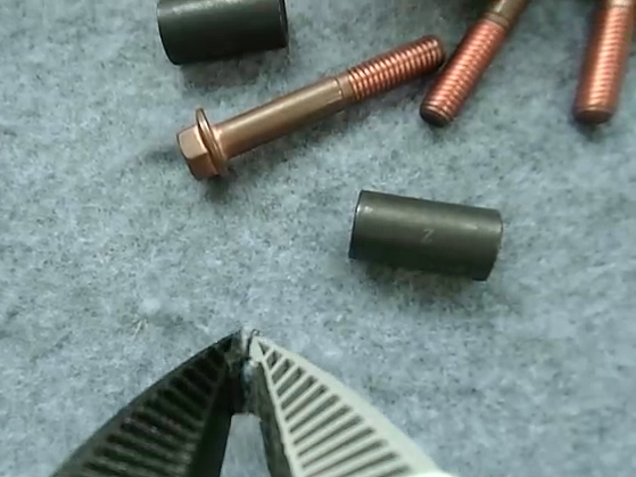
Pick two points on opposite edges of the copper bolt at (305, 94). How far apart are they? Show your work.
Physical size ≈ 7.2 cm
Endpoints: (184, 154), (425, 36)
Apparent size = sqrt((425 - 184)^2 + (154 - 36)^2) = 268 px
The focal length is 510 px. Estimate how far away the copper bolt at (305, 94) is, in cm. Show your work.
Depth = focal length * physical size / apparent size = 510 * 7.2 / 268 = 13.7 cm
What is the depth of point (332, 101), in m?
0.139
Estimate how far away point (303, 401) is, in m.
0.103
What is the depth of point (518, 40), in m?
0.140
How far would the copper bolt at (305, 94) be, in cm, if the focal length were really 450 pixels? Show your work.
Depth = focal length * physical size / apparent size = 450 * 7.2 / 268 = 12.1 cm
